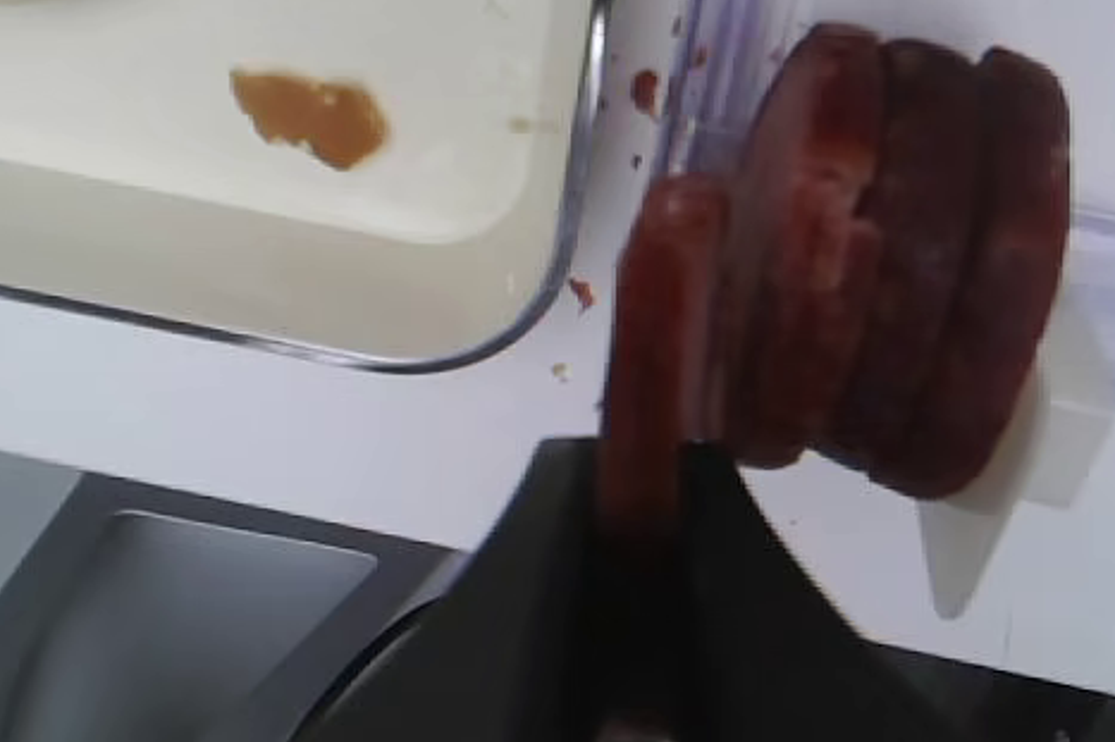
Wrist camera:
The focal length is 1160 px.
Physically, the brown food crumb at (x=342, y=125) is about 2.6 centimetres in length.
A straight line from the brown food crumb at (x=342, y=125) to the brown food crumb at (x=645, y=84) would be 5.0 centimetres long.
